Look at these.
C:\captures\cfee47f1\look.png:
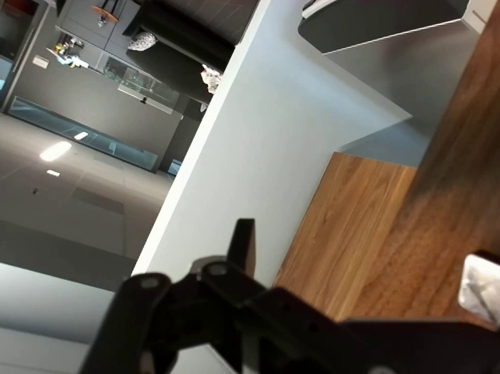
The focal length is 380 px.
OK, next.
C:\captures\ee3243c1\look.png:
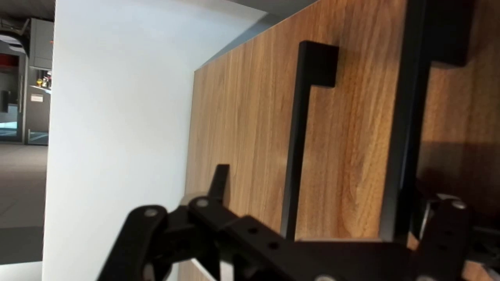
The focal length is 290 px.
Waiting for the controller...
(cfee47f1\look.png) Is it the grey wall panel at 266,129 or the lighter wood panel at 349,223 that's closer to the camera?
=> The lighter wood panel
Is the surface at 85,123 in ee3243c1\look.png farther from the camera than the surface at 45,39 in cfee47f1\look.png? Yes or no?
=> No
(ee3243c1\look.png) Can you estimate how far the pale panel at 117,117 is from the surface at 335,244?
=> 2.3 feet
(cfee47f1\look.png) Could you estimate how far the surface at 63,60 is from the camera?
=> 19.5 feet
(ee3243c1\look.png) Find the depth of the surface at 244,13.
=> 2.6 feet
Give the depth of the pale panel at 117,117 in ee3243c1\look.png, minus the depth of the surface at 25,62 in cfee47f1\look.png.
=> -17.6 feet
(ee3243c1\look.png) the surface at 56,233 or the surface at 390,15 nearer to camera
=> The surface at 390,15
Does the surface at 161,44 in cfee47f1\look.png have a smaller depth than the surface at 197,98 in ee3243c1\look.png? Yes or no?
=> No
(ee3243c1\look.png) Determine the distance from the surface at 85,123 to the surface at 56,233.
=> 0.9 feet
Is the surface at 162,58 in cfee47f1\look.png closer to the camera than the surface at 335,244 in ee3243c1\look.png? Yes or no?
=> No
